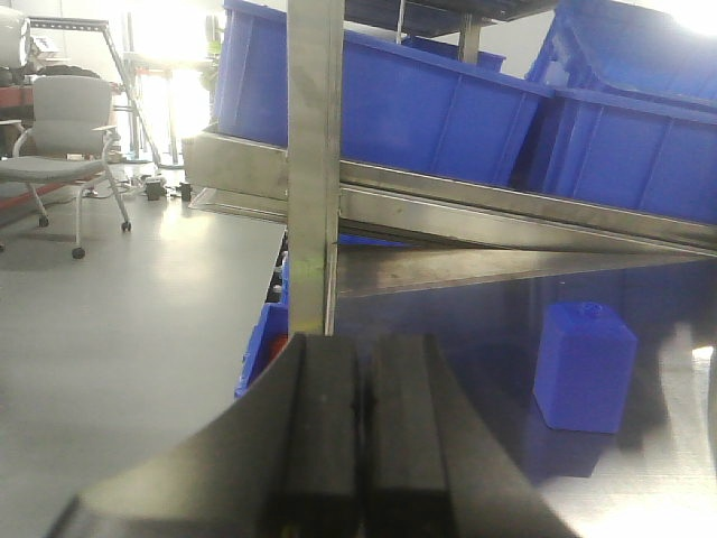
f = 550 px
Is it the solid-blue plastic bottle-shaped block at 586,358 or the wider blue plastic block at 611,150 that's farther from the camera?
wider blue plastic block
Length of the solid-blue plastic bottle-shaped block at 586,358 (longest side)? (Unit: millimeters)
80
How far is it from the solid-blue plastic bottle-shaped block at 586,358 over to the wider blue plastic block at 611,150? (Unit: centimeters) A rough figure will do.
51
